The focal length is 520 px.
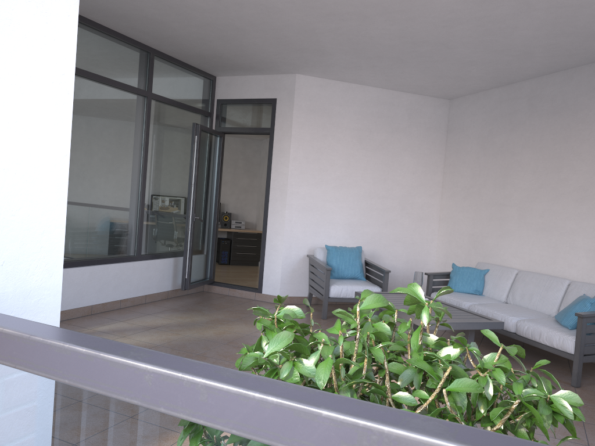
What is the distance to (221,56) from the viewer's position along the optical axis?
5897 mm

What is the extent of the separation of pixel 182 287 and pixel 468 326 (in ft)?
11.5

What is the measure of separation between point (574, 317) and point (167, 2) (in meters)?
4.36

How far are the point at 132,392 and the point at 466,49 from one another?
5087 millimetres

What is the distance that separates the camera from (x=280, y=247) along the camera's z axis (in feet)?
21.4

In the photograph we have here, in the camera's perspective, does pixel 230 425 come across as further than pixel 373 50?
No

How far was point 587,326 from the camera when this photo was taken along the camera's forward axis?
13.5ft

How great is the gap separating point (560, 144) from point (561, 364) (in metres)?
2.24

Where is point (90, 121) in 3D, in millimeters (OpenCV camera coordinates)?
(-2044, -1009, 5100)

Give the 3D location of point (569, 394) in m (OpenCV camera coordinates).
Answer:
(0.45, 0.28, 0.84)

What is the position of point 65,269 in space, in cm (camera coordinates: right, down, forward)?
(-220, 44, 490)

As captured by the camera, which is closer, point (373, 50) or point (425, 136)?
point (373, 50)

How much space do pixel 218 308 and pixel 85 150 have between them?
2272 mm

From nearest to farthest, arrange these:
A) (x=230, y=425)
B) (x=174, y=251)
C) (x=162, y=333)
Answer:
(x=230, y=425)
(x=162, y=333)
(x=174, y=251)

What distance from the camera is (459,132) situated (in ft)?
22.8

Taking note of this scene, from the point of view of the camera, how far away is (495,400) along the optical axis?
900mm

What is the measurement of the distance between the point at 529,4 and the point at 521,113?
90.7 inches

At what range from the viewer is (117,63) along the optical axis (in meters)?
5.34

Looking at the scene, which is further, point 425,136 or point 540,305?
point 425,136

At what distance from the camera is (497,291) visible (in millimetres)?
5691

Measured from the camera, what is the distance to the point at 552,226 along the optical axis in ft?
17.8

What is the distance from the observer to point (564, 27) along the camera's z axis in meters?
4.22

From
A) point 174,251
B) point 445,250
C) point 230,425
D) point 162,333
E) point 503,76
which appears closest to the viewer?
point 230,425
